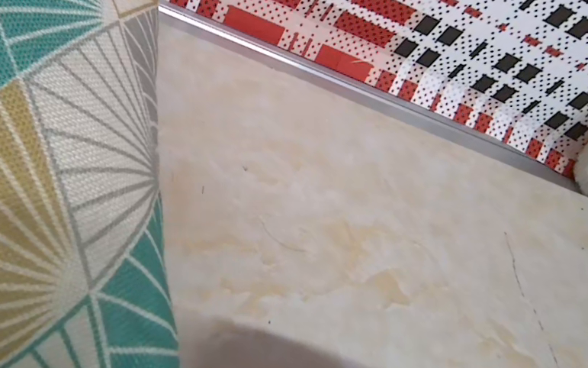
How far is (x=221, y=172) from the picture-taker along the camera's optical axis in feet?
1.352

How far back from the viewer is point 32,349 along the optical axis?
169mm

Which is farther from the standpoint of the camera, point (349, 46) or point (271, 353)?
point (349, 46)

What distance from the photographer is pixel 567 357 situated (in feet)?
1.688

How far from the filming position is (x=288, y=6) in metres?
0.555

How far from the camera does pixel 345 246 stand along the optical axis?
0.442 meters

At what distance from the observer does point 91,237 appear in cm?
17.7

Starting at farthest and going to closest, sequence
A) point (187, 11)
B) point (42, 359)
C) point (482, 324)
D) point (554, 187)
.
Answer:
1. point (554, 187)
2. point (187, 11)
3. point (482, 324)
4. point (42, 359)

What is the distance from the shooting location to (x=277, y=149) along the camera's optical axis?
0.460 m

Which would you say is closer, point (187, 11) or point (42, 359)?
point (42, 359)

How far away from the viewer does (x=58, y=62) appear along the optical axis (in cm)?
18.6

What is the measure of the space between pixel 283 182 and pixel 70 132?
0.272m

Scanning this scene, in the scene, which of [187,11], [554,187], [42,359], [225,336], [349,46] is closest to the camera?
[42,359]

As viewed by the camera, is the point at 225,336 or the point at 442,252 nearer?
the point at 225,336

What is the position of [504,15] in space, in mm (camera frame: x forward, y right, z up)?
(585, 216, 170)

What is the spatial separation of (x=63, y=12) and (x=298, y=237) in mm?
264

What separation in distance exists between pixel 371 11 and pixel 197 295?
0.364 meters

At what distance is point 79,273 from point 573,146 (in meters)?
0.713

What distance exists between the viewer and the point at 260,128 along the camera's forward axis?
463mm

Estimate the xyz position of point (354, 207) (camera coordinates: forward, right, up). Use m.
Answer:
(0.474, 0.048, -0.017)

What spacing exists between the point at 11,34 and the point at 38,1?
0.024 m

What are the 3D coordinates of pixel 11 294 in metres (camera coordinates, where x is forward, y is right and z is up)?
(0.163, -0.096, -0.035)

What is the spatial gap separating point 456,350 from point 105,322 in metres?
0.338
